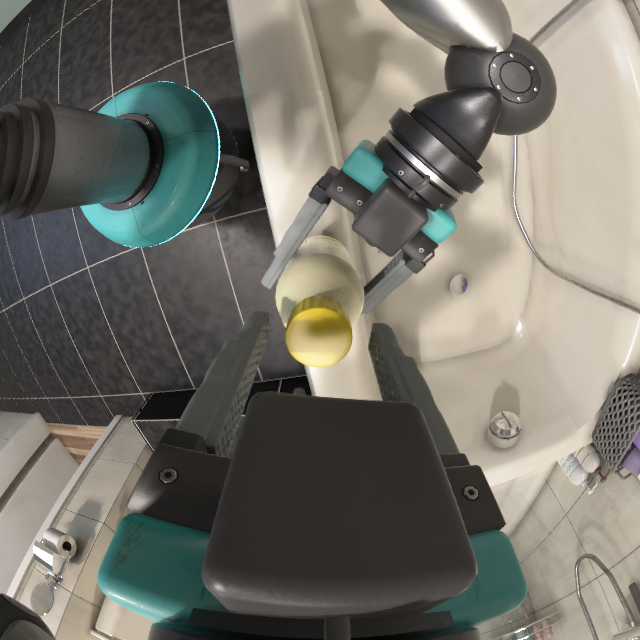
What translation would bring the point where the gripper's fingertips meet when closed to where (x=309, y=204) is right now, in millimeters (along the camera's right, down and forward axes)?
(-7, -86, 24)

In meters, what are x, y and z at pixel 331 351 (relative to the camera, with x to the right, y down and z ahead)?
(0.006, 0.017, 0.157)

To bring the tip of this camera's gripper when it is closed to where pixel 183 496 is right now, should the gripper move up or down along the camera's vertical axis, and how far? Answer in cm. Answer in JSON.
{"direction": "down", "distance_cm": 2.9}

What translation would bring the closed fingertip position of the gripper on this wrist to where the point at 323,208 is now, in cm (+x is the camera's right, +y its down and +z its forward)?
(0.3, -8.3, 2.4)

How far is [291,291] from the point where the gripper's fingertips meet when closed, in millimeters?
32

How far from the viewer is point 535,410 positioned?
1.875 ft

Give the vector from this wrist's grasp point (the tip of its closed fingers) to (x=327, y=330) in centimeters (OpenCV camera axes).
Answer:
(0.4, 0.0, -1.6)

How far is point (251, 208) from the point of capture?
0.82 meters

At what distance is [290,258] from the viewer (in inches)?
9.05

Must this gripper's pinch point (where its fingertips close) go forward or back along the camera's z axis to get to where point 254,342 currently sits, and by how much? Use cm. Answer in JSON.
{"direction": "back", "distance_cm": 3.9}

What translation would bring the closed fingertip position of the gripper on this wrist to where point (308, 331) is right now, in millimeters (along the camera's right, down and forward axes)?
(-6, 0, -16)

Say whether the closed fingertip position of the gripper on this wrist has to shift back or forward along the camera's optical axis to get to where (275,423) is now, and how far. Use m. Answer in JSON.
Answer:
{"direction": "back", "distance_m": 0.126}

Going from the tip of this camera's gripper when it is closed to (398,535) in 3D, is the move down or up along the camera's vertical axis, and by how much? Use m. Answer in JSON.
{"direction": "down", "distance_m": 0.019}

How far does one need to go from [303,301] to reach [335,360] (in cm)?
3.7

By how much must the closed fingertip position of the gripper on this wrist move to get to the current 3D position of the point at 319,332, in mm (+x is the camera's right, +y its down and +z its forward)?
(0, 1, -16)

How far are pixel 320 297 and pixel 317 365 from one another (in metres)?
0.04

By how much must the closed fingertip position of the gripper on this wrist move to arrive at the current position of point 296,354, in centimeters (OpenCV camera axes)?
(-1.3, 1.3, -1.0)

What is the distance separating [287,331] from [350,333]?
33mm

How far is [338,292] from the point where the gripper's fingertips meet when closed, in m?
0.03

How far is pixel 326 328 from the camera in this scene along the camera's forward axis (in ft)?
0.50
